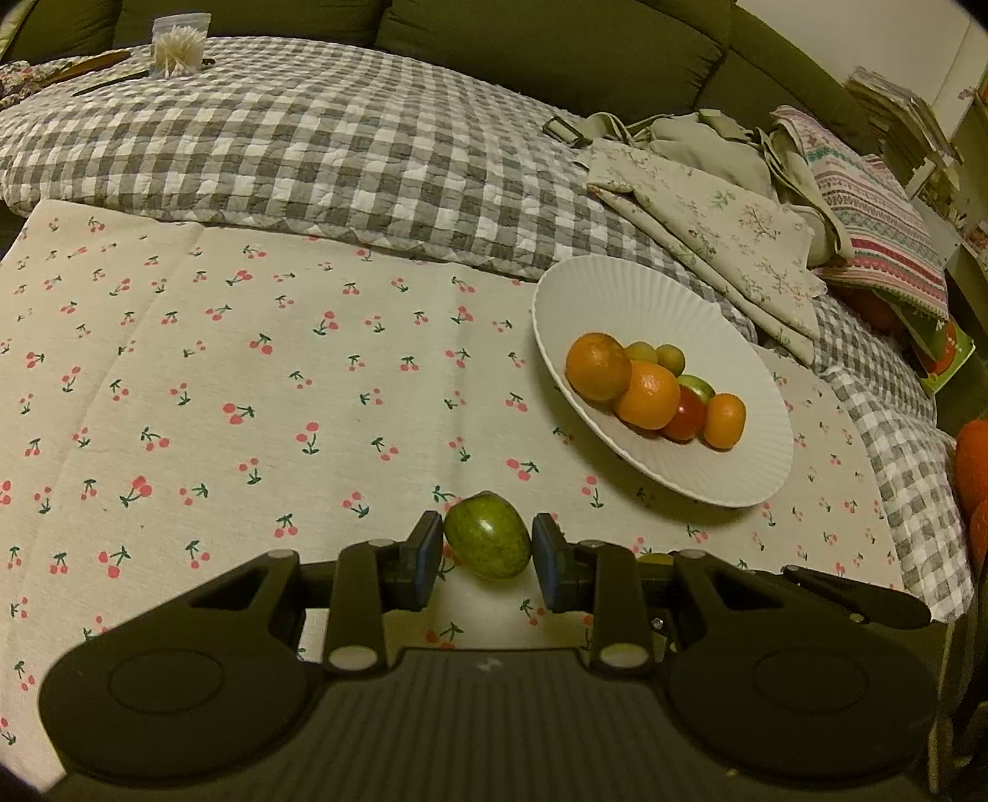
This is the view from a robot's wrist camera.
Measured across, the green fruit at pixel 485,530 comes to 2.6 cm.
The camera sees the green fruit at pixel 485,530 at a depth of 14.9 cm.
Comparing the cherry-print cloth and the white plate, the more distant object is the white plate.
